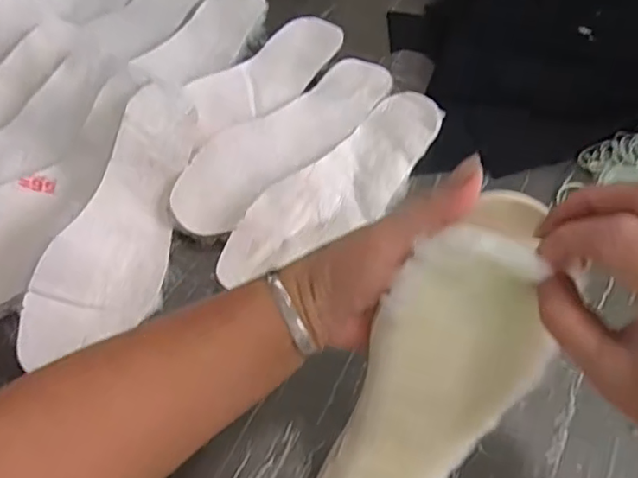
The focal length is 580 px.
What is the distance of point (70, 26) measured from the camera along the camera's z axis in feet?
1.875

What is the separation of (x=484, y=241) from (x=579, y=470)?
0.880 ft

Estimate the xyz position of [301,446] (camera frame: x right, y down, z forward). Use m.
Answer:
(-0.014, 0.156, 0.434)

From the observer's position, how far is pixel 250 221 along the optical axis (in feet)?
1.644

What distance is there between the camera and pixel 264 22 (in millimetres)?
650

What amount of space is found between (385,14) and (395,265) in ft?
1.572

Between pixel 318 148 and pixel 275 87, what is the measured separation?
88 mm

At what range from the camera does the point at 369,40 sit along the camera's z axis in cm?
65.0

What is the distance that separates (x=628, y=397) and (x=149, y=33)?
0.548 metres

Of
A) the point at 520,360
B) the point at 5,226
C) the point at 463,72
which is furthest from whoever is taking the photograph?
the point at 463,72

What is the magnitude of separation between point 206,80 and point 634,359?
1.487 feet

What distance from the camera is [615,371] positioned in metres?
0.241

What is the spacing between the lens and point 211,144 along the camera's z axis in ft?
1.746

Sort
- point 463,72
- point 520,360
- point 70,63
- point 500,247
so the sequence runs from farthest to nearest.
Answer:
point 463,72 > point 70,63 > point 520,360 > point 500,247

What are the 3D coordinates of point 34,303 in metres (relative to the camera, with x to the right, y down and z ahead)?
(-0.220, 0.050, 0.445)

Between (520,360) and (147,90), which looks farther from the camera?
(147,90)

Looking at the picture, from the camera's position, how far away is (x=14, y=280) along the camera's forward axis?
475 millimetres

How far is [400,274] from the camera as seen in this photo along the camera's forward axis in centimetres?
28.5

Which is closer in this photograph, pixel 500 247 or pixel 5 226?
pixel 500 247

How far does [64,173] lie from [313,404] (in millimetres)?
297

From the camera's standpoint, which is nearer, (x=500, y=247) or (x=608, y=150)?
(x=500, y=247)

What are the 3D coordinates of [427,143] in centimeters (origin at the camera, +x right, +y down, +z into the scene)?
(10.3, -9.1, 56.0)

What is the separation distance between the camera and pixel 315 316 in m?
0.317
